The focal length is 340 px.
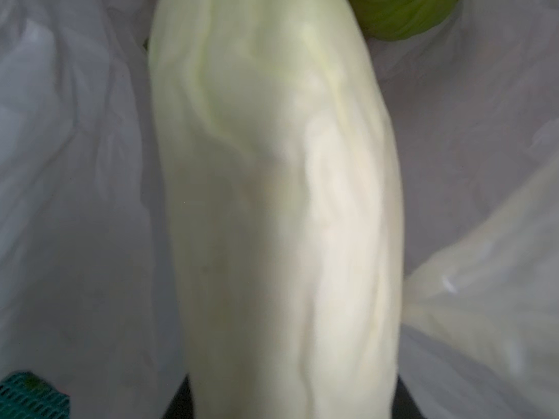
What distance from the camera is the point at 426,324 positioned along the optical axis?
0.465ft

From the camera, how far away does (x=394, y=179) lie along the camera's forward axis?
5.4cm

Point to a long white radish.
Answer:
(275, 171)

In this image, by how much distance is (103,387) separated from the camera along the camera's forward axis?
225 millimetres

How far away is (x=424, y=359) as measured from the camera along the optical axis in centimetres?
12.6
